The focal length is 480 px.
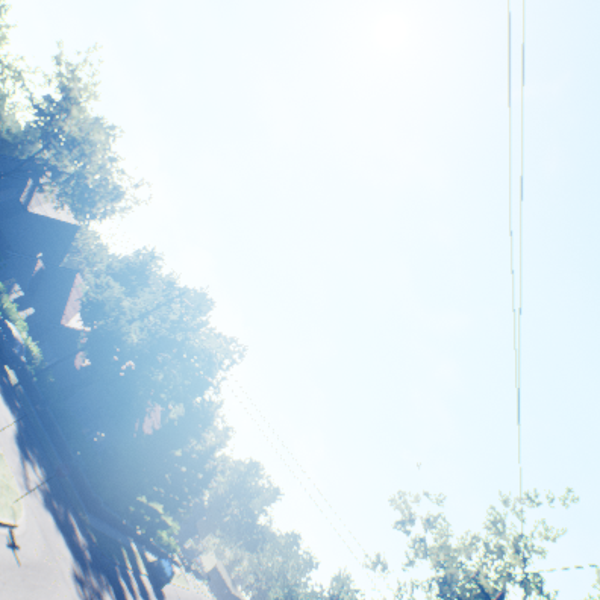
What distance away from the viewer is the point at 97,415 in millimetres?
42852

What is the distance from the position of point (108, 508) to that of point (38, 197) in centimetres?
3832

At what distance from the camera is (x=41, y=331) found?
46442mm

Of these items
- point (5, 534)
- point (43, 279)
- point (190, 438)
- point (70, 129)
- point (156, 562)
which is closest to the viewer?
point (5, 534)

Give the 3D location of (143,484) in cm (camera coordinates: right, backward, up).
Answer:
(-1057, -3341, -1230)

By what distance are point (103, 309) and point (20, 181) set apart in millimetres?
27983

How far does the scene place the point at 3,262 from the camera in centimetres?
4873

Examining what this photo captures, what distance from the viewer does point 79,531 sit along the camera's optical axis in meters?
25.1

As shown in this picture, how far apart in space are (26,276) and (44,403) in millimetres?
32845

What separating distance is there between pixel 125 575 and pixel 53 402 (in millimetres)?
11931

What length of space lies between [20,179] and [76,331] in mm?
21894

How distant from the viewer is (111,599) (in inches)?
917

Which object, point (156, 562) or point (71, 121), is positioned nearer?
point (156, 562)

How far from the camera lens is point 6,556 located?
14.4 m

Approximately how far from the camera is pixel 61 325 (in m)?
45.0

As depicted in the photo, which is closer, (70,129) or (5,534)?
(5,534)

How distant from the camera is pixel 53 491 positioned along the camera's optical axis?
2469 cm

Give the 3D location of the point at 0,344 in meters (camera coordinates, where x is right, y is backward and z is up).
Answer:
(-18.47, -30.24, -2.66)

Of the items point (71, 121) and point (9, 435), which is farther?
point (71, 121)

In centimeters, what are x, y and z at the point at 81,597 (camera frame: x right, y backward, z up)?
(-825, -1890, -1116)

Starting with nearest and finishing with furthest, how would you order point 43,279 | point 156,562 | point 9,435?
1. point 9,435
2. point 156,562
3. point 43,279

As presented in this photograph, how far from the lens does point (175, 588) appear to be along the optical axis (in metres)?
52.7

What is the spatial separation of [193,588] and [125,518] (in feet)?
150
